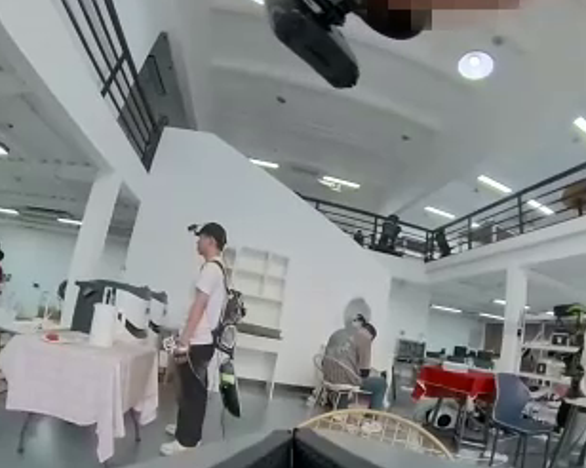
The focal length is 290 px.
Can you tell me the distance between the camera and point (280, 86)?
5.932m

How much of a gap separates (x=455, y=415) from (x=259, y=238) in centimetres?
330.3

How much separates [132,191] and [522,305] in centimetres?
580.1

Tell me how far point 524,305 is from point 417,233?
388.0 cm

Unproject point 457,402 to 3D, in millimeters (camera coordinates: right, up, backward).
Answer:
(1796, -1725, -2458)

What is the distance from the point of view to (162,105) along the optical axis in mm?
6320

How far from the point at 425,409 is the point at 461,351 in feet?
18.734

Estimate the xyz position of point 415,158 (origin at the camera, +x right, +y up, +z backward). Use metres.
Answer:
(3.084, 1.992, -7.113)

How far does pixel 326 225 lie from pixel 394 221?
2.882 metres

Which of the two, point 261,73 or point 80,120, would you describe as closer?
point 80,120

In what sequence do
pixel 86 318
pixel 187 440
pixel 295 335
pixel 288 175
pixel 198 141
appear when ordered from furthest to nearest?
pixel 288 175
pixel 198 141
pixel 295 335
pixel 86 318
pixel 187 440

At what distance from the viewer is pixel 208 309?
164.5cm

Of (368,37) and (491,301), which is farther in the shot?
(491,301)

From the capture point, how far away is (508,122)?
206.72 inches

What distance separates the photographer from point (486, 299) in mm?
6972

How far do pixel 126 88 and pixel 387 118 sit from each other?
5087 mm

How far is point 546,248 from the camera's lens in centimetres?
343.2

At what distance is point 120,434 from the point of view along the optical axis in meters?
0.971

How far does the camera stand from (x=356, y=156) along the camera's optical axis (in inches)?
297.48

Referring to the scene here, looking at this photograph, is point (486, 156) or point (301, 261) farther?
point (486, 156)

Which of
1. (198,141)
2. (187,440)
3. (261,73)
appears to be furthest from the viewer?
(261,73)

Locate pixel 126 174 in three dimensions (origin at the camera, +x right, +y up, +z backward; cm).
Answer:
(-202.7, 80.4, -331.9)

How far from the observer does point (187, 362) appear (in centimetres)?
149.2
